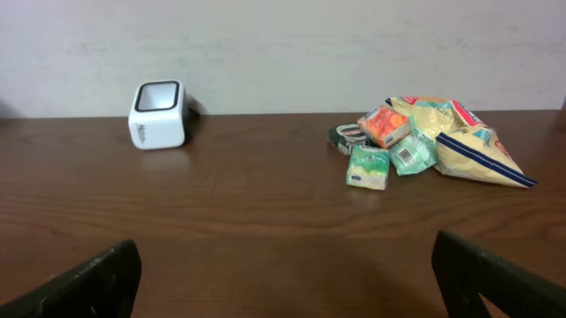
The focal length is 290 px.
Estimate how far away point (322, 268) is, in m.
0.282
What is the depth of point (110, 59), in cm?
56.8
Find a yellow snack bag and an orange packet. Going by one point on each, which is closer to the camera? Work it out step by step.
Yellow snack bag: pixel (468, 140), depth ≈ 37.9 cm
Orange packet: pixel (384, 125), depth ≈ 42.5 cm
Comparison: 37.9 < 42.5
Closer: yellow snack bag
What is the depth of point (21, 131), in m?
0.594
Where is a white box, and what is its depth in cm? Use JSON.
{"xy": [159, 115], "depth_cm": 47.1}
